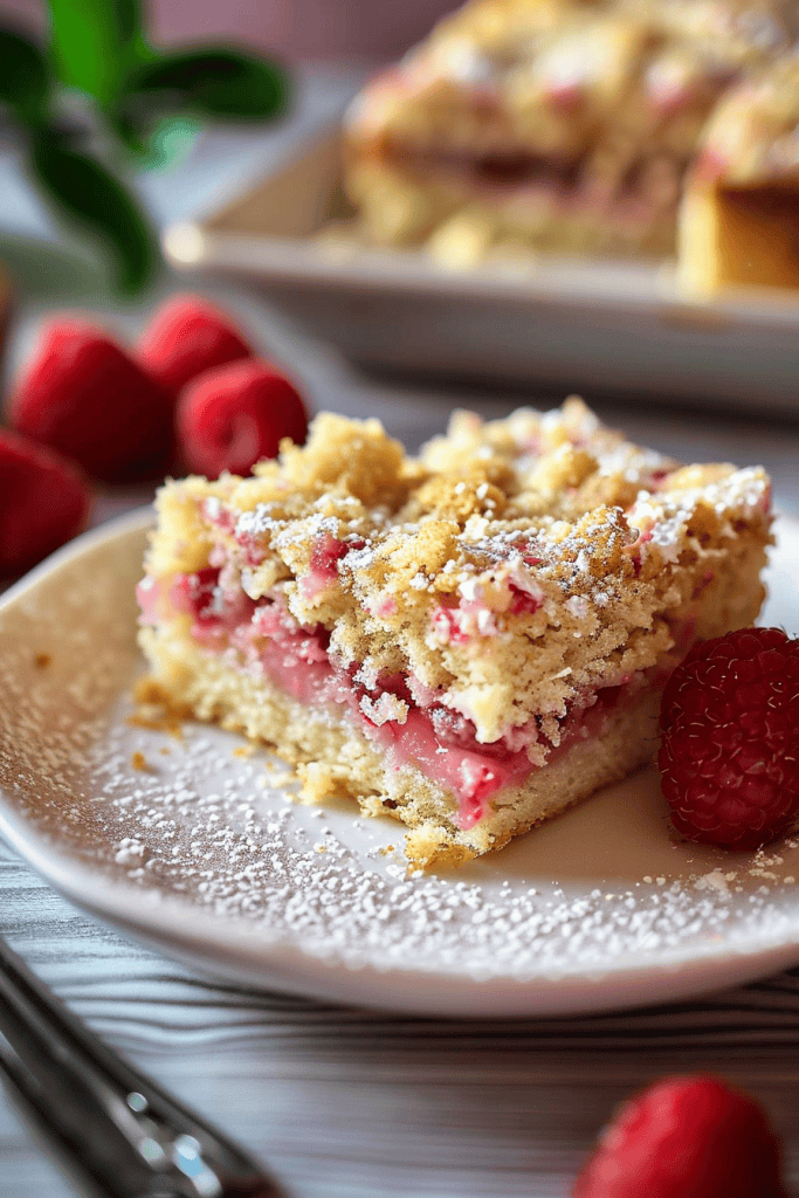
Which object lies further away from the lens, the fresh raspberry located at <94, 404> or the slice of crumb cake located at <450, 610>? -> fresh raspberry
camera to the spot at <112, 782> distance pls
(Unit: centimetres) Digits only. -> 23.1
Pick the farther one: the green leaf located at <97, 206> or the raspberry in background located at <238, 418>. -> green leaf
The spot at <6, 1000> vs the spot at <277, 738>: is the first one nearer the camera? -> yes
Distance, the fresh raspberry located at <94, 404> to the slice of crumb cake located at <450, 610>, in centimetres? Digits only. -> 10.6
